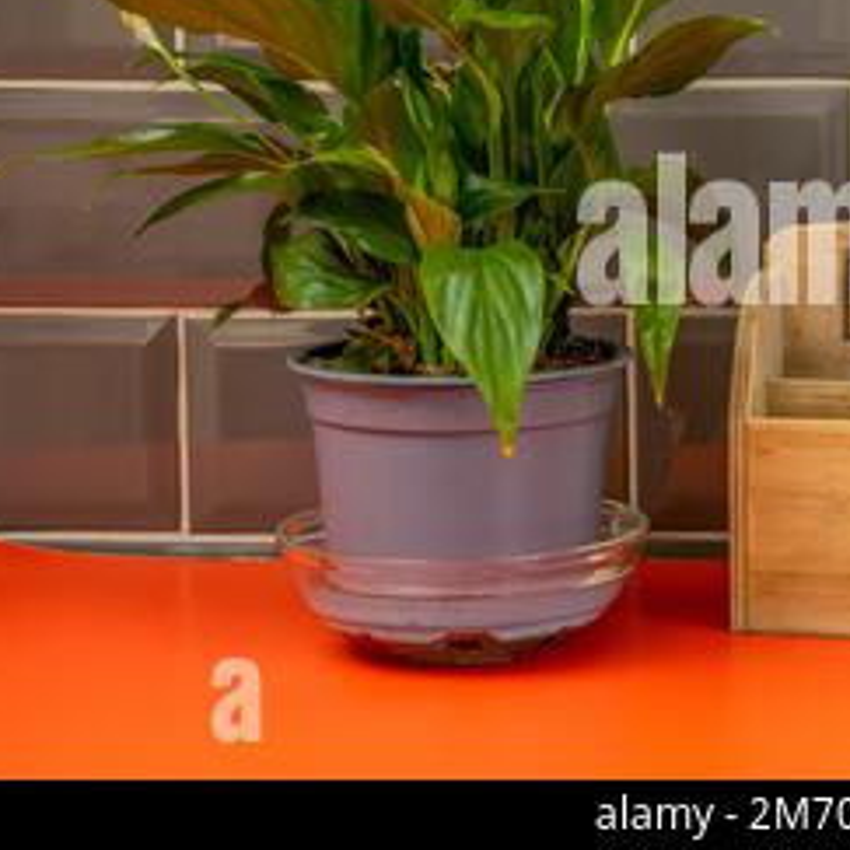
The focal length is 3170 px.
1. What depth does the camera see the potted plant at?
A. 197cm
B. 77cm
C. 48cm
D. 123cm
D
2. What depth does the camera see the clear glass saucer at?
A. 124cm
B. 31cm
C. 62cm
A
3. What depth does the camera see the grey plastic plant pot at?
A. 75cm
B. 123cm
B
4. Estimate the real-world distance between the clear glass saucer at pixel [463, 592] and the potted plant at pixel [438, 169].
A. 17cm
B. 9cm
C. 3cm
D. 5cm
A
